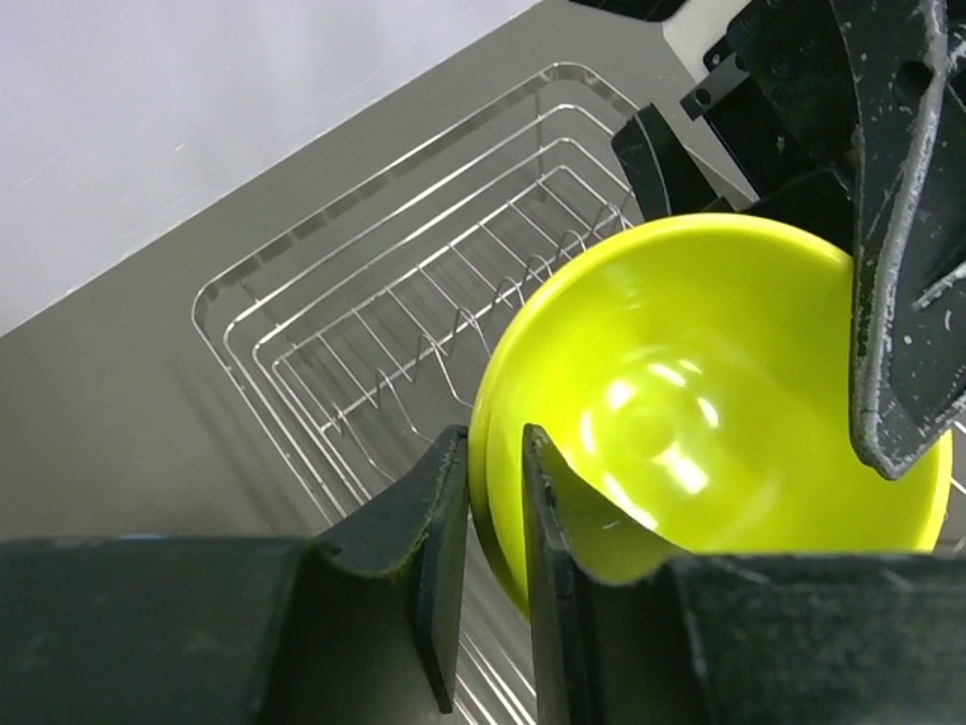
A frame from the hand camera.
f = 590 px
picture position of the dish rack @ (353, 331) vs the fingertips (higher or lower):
higher
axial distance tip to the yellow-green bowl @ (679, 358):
3.1 cm
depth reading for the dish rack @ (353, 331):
44.8 cm
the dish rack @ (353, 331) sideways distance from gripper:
left: 10.7 cm
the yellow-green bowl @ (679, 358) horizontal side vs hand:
right
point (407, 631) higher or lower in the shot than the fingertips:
lower
